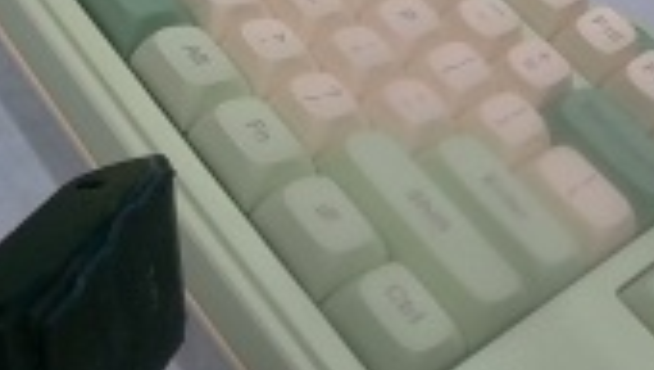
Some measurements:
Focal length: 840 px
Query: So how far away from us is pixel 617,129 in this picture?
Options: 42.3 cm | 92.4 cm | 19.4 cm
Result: 19.4 cm
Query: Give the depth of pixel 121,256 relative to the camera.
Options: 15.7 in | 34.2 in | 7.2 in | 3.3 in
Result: 3.3 in
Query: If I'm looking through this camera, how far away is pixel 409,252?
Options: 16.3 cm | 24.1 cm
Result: 16.3 cm
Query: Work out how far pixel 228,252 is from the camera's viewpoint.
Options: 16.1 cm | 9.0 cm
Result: 16.1 cm
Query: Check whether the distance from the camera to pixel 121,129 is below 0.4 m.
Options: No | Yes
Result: Yes
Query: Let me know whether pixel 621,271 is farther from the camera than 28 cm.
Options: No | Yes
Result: No
